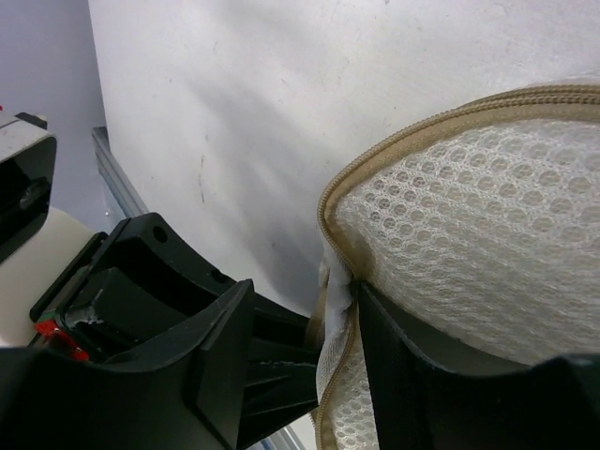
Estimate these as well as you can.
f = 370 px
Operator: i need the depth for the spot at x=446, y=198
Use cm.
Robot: 11.0 centimetres or so.
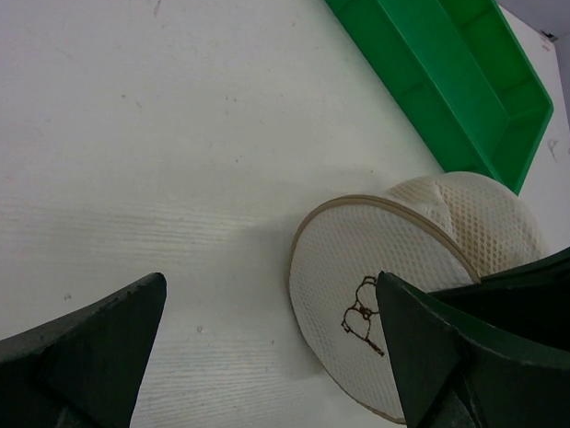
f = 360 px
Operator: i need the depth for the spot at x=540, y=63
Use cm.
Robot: 70.4 centimetres or so.
